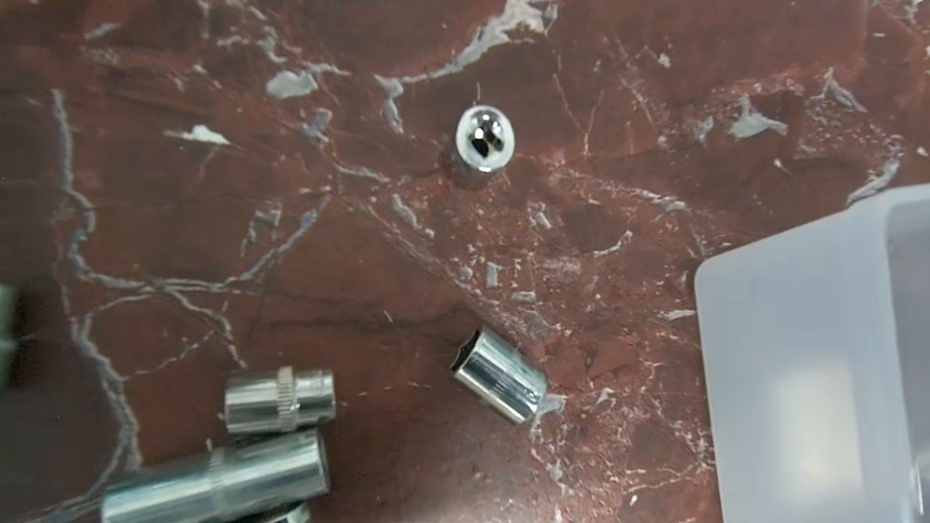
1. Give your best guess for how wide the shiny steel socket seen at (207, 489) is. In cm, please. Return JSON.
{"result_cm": 1.6}
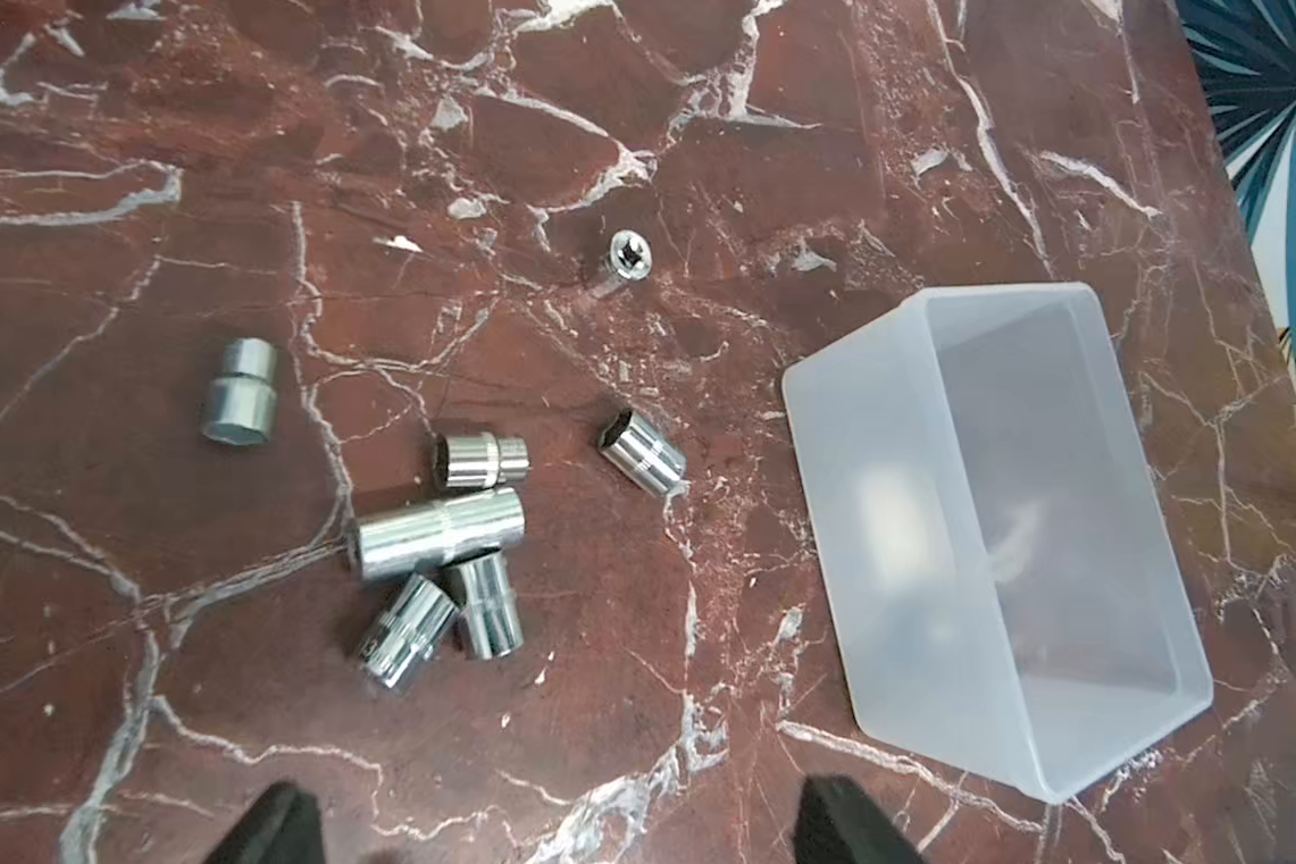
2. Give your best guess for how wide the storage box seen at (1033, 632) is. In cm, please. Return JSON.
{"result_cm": 12.6}
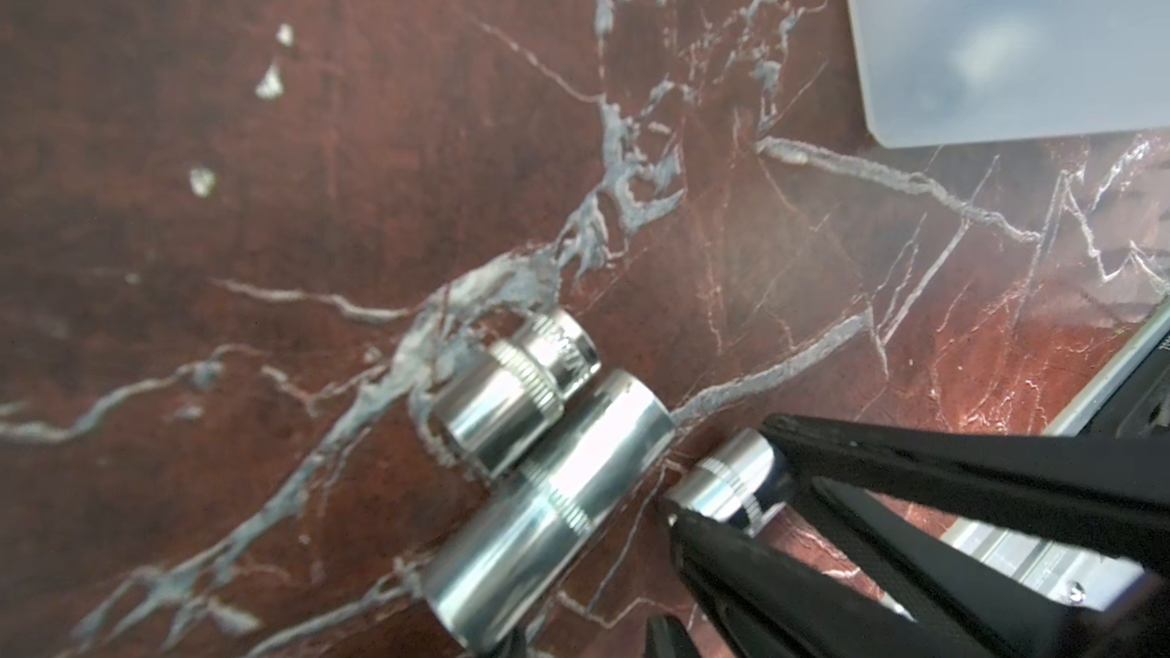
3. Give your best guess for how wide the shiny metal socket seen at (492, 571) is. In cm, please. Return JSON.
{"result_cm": 1.6}
